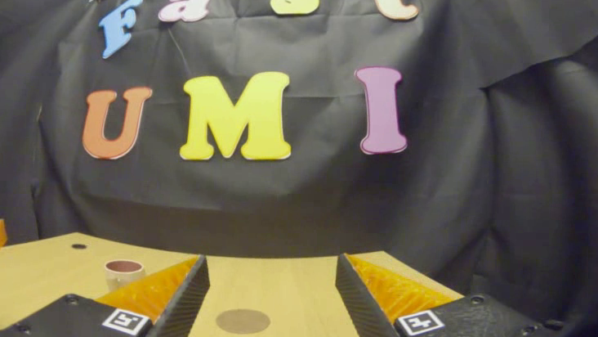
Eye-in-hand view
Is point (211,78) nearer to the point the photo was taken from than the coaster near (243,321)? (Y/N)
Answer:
N
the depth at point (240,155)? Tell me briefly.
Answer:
793 mm, roughly.
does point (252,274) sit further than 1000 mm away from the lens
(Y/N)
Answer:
N
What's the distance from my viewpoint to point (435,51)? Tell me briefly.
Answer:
The depth is 749 mm.
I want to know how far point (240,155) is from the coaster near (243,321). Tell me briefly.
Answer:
Approximately 544 mm.
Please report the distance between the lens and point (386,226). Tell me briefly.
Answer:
It's 804 mm away.
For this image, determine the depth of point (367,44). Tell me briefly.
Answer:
I'd estimate 794 mm.
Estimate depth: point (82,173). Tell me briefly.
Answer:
Close to 758 mm.
